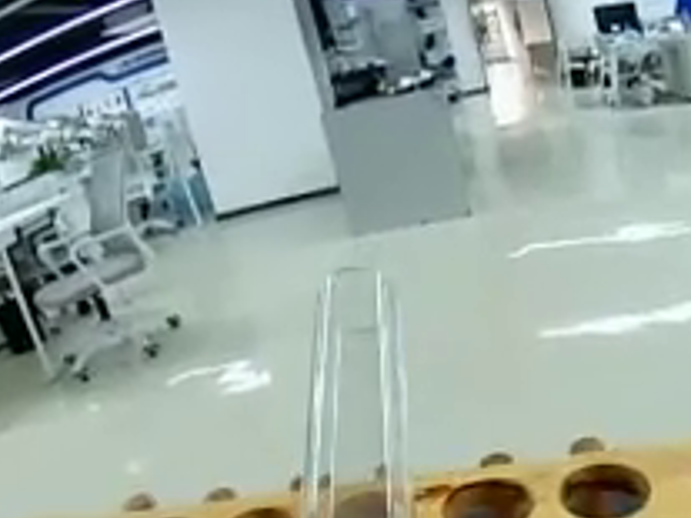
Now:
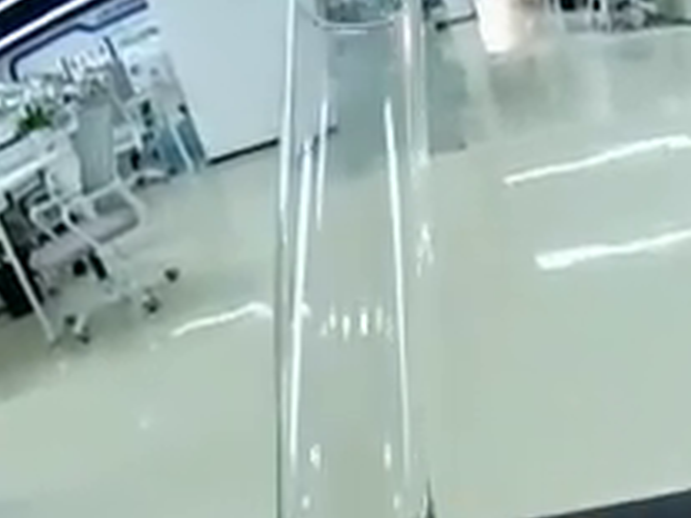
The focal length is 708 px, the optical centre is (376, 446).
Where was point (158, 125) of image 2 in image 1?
[170, 177]
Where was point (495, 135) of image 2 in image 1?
[502, 205]
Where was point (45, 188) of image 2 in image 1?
[54, 228]
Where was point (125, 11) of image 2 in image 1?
[144, 64]
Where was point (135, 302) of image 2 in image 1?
[136, 345]
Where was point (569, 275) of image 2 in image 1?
[576, 342]
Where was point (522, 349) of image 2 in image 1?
[519, 410]
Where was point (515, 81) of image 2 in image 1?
[525, 154]
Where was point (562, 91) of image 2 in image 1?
[571, 165]
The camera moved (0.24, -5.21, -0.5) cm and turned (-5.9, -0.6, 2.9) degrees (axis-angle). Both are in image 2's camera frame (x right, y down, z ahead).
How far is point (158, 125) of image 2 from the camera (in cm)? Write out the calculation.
Match in image 1: (170, 177)
Lens distortion: too large to triangulate
Estimated depth ≈ 482.9 cm
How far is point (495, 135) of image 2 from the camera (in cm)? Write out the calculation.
Match in image 1: (502, 205)
Lens distortion: too large to triangulate
Estimated depth ≈ 363.6 cm
